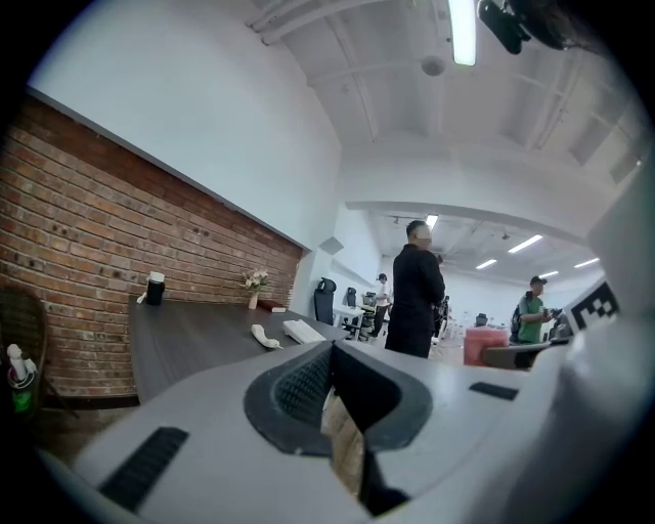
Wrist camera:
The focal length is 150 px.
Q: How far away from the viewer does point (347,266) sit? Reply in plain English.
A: Around 2.874 m.
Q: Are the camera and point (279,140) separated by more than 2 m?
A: no
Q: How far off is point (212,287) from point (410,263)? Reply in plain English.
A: Estimated: 1.382 m.
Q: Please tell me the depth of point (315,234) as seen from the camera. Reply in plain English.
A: Estimated at 1.746 m.
